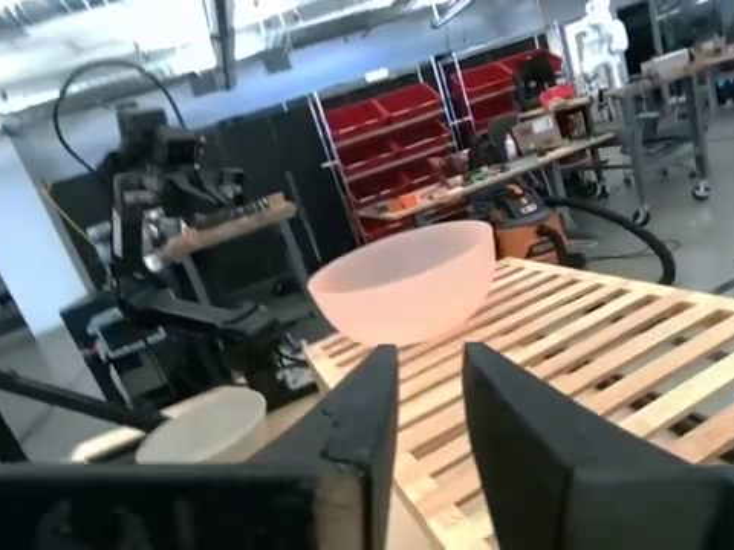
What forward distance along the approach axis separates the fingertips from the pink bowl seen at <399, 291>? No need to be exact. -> 24 centimetres
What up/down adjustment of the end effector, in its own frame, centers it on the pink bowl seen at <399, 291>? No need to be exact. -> 8 centimetres down
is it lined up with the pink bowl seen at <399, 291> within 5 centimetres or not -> no
